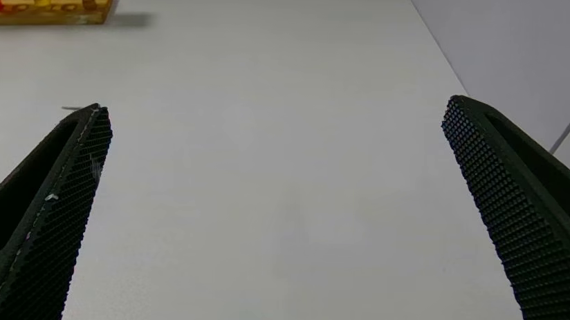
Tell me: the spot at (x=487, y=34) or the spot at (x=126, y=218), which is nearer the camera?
spot at (x=126, y=218)
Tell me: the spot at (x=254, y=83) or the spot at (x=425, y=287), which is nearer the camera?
spot at (x=425, y=287)
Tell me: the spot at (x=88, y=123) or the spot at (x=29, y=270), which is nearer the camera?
spot at (x=29, y=270)
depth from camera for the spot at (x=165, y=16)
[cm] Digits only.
57.7
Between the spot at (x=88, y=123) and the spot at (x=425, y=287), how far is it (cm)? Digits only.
27.5
